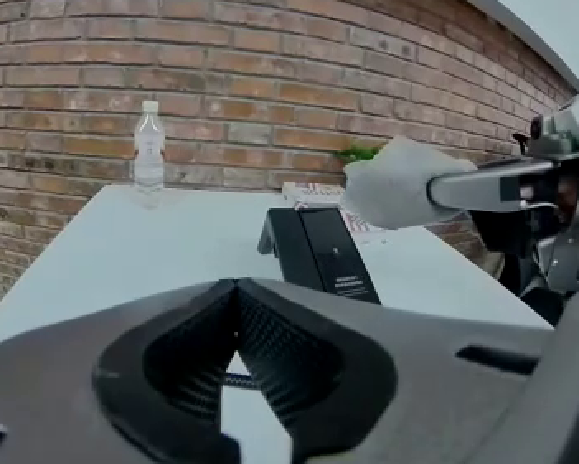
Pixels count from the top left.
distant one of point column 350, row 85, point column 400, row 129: point column 400, row 129
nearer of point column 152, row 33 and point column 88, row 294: point column 88, row 294
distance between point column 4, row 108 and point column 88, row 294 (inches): 24
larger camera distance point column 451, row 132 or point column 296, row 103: point column 451, row 132
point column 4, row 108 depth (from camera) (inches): 13
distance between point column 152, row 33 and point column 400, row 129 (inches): 29
